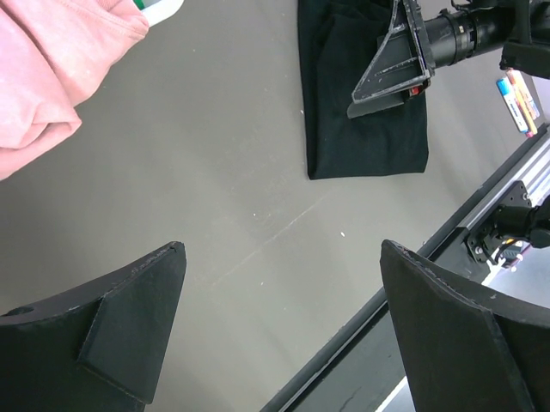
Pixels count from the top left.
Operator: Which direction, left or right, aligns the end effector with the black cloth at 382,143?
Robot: right
